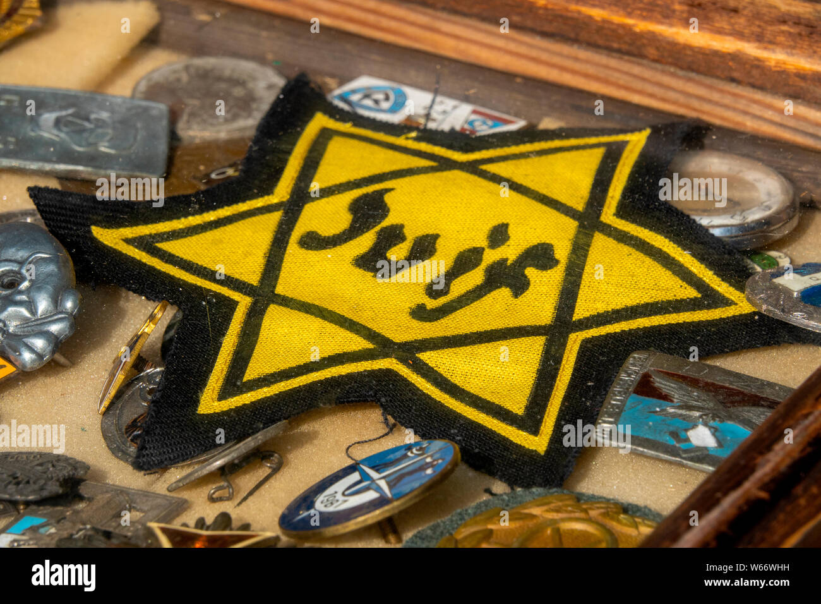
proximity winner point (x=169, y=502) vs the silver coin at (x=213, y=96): point (x=169, y=502)
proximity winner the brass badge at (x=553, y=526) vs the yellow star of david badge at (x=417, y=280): the brass badge
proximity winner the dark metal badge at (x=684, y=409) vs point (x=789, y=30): the dark metal badge at (x=684, y=409)
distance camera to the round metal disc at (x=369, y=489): 5.8 inches
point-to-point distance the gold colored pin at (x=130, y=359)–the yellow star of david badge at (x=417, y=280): 1.6 inches
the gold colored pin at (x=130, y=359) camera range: 6.4 inches
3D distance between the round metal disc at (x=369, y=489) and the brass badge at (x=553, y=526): 0.9 inches
